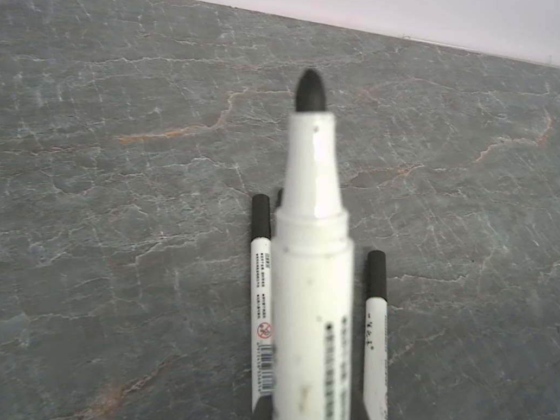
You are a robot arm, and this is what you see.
How far does the camera sit from the uncapped pen near <311, 283>?
[A] 111 mm
[B] 457 mm
[C] 226 mm
[D] 55 mm
Answer: [D] 55 mm
Determine the distance from the uncapped pen near <311, 283> to the point at <174, 70>.
[A] 519 mm
[B] 318 mm
[C] 195 mm
Answer: [B] 318 mm
Let me know how far beyond the point at <85, 137> the point at <174, 70> sits along the viewing direction.
[A] 30 mm
[B] 58 mm
Answer: [B] 58 mm
